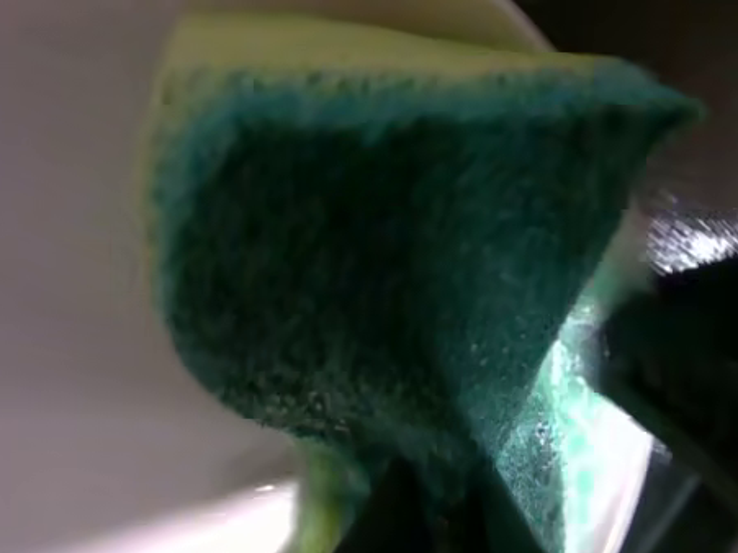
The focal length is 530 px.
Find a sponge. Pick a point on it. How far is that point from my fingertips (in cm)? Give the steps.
Where the fingertips would meet: pixel (435, 483), depth ≈ 9.5 cm
Sponge: pixel (391, 170), depth ≈ 8.4 cm
Ahead = object depth - fingertip depth = 8.4 - 9.5 = -1.1 cm
Right of the fingertips ≈ -0.7 cm
Down from the fingertips ≈ -5.3 cm
Distance = sqrt(ahead^2 + right^2 + down^2) = sqrt((-1.1)^2 + (-0.7)^2 + (-5.3)^2) = 5.5 cm
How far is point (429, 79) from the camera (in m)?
0.084
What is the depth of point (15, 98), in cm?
6.1
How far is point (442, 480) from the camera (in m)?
0.091
